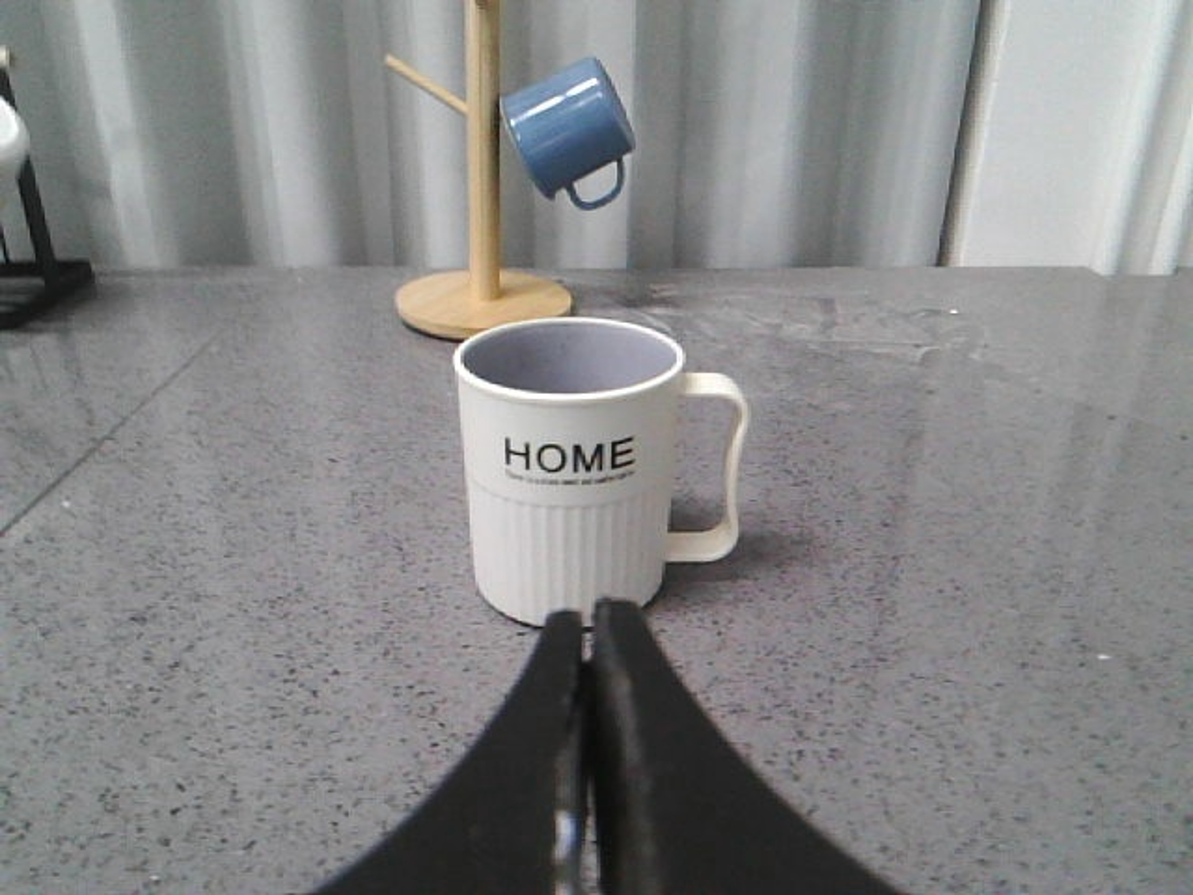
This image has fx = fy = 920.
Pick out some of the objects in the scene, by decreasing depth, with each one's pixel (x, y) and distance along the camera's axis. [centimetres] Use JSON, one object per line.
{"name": "wooden mug tree", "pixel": [457, 304], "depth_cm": 64.0}
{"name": "blue mug", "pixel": [571, 123], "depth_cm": 57.5}
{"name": "white mug", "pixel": [569, 424], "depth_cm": 29.9}

